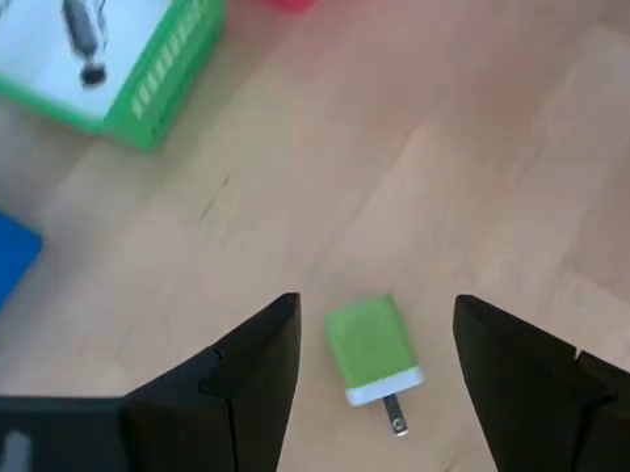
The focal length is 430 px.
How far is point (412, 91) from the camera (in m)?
0.230
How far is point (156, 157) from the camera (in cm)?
22.2
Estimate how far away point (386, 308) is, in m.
0.174
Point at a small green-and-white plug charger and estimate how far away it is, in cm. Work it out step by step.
Pixel: (368, 349)
Endpoints: (344, 380), (414, 356)
Size in the image = sqrt((414 - 344)^2 + (380 - 356)^2) = 74 px
Real size: about 2.9 cm
Depth = focal length * real size / size in the image = 430 * 2.9 / 74 = 16.9 cm
